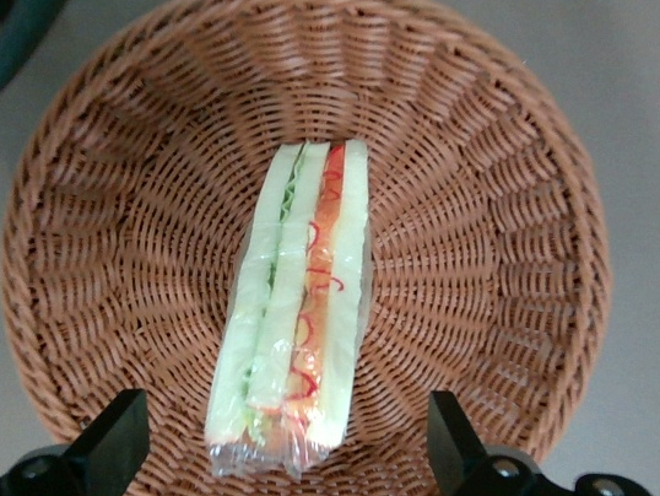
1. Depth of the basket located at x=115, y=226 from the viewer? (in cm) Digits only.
26.3
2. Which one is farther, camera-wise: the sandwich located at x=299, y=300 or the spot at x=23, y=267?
spot at x=23, y=267
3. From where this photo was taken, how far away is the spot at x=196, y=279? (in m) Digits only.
0.268
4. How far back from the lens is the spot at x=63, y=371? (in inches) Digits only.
9.5
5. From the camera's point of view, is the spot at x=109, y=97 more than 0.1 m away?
Yes
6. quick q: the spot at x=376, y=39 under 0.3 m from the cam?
Yes
